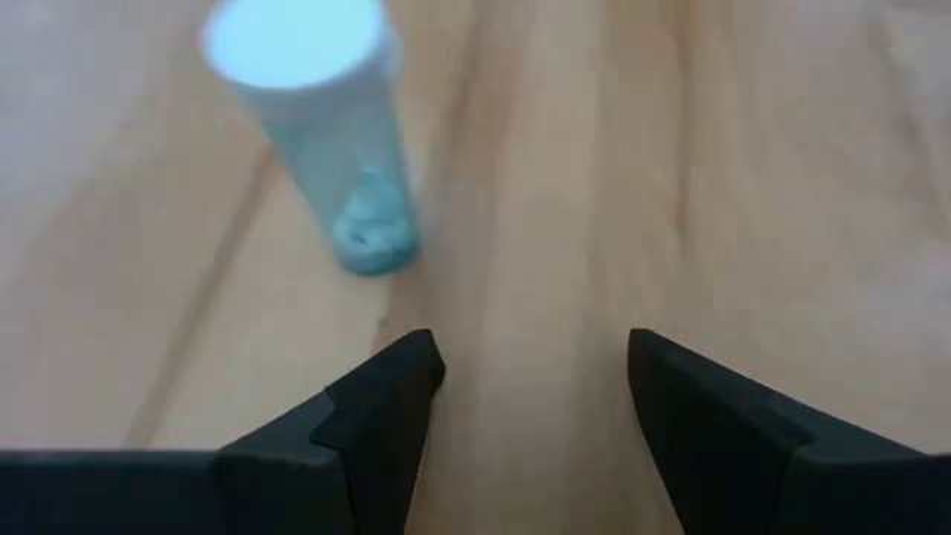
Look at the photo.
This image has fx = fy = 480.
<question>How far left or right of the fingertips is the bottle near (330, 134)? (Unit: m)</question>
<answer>0.03 metres to the left</answer>
